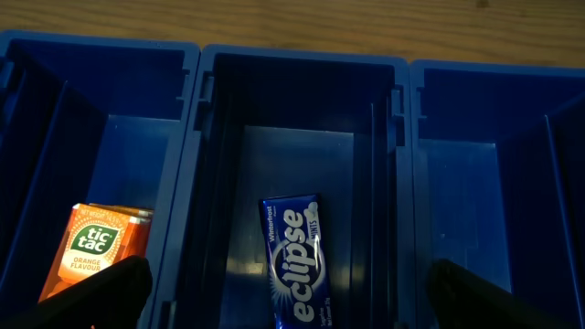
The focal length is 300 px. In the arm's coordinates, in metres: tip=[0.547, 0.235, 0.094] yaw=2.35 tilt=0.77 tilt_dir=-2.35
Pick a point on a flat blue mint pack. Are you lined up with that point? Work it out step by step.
Flat blue mint pack: pixel (297, 256)
Where the gripper would land if it went straight down: (292, 256)
Offset right in the picture ≈ 0.002 m
Offset up in the picture ≈ 0.001 m
Picture right, in the arm's axes = (cos(yaw), sin(yaw)) = (cos(2.35), sin(2.35)) = (-0.703, 0.711)
Picture up, in the arm's axes = (-sin(yaw), cos(yaw)) = (-0.711, -0.703)
Move = offset right × picture right + offset up × picture up = 0.002 × (-0.703, 0.711) + 0.001 × (-0.711, -0.703) = (-0.002, 0.001) m
Target = tip + move = (0.547, 0.235) + (-0.002, 0.001) = (0.545, 0.236) m
Length of the move = √((-0.002)² + 0.001²) = 0.002 m
Lined up (within 0.02 m)? 0.002 < 0.02, so yes
